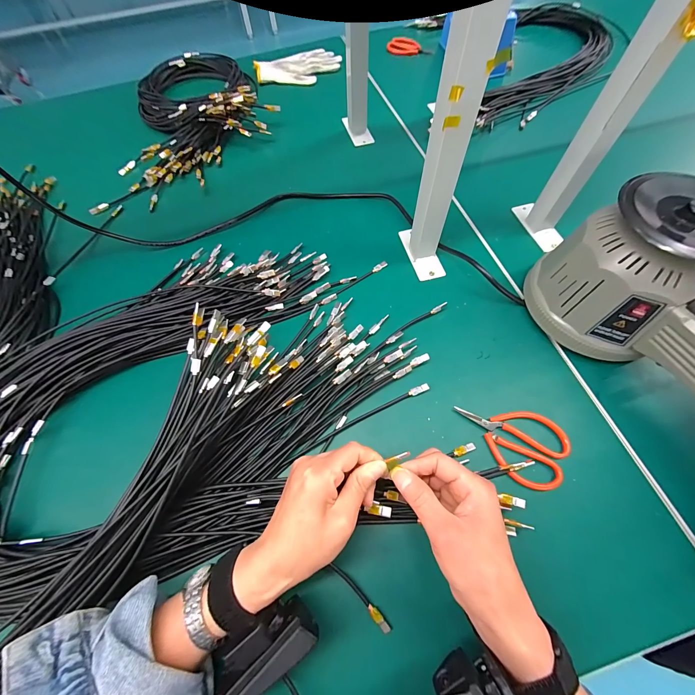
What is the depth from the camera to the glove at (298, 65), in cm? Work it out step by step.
Edges: (256, 76), (342, 60)
Physical span across the view ≈ 20.3 cm
Span in pixels = √((342 - 256)² + (76 - 60)²) = 87 px
Focal length ≈ 300 px
Distance = focal length × physical span / span in pixels = 300 × 20.3 / 87 = 70.0 cm
